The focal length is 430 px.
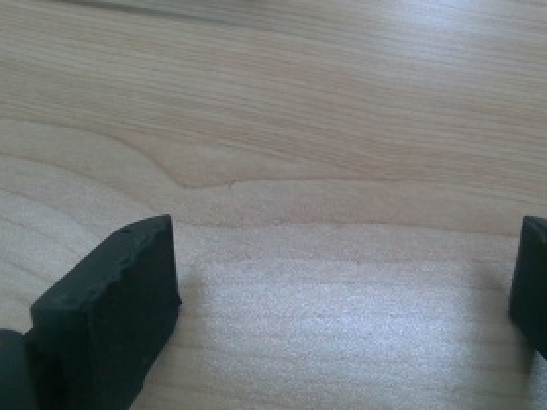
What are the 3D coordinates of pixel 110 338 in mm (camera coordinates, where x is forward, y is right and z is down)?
(66, -25, 20)

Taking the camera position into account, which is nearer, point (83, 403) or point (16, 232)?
point (83, 403)

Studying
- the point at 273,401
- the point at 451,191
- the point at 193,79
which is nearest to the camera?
the point at 273,401

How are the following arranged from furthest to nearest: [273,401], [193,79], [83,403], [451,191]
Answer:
[193,79] > [451,191] > [273,401] > [83,403]

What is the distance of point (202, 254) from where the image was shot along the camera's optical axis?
0.11m

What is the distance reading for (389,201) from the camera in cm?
11.5

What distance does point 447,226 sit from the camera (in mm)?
110

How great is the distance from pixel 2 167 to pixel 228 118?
6.6 cm

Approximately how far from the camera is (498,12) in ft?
0.49

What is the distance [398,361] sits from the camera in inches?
3.72

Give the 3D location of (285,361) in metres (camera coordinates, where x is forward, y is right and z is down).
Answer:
(0.097, 0.003, 0.036)

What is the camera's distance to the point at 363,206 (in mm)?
115

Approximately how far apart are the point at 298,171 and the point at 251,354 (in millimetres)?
51

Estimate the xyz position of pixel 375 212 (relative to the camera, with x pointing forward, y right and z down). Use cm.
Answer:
(11.4, 2.8, 0.2)

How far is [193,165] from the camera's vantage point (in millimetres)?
125

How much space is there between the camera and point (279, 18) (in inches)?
6.10

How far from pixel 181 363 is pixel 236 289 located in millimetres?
21

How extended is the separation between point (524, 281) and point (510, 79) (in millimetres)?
83

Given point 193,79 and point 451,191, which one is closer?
point 451,191

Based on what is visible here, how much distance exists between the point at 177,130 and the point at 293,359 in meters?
0.08

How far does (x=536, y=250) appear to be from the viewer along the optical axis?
77 mm

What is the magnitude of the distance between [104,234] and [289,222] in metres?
0.05
